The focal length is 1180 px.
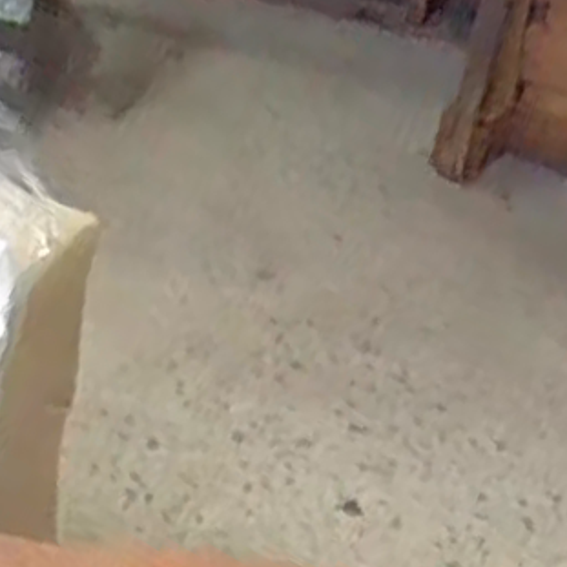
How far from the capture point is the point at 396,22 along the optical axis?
1.958 meters

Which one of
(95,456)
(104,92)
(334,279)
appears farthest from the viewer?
(104,92)

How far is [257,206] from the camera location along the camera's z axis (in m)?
1.704

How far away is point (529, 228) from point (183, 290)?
534 millimetres

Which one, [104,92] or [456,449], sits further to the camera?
[104,92]

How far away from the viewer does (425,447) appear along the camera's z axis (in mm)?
1387

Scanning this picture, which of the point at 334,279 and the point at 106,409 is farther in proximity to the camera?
the point at 334,279

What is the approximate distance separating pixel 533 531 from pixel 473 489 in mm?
79

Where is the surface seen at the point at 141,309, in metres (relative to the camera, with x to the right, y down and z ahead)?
(-0.184, 0.033, 1.514)

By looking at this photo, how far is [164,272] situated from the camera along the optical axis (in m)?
1.577

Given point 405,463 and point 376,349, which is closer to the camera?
point 405,463

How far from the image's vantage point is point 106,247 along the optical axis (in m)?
1.560

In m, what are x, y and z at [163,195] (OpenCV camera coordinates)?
(-0.171, -0.124, 1.664)

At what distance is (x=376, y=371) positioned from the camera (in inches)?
57.46

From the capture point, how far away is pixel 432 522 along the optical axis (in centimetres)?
129.9

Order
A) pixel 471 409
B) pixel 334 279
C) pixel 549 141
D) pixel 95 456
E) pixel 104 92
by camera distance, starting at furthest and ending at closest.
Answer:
pixel 104 92, pixel 549 141, pixel 334 279, pixel 471 409, pixel 95 456

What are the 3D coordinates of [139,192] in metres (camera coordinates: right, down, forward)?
(-0.203, -0.129, 1.651)

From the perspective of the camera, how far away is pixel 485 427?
1.418 m

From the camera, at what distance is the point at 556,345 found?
1.566 meters

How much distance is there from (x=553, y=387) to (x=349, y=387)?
0.844 feet

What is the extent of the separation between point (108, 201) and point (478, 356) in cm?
54.8

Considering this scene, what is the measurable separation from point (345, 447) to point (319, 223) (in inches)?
17.53

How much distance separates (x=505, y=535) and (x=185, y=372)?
41.8cm
